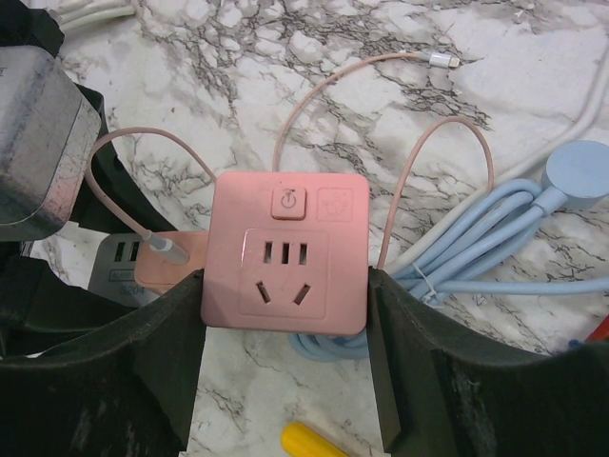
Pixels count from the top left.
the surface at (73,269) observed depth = 33.0 centimetres
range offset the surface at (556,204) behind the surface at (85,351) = 13.2 centimetres
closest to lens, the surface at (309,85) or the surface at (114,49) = The surface at (309,85)
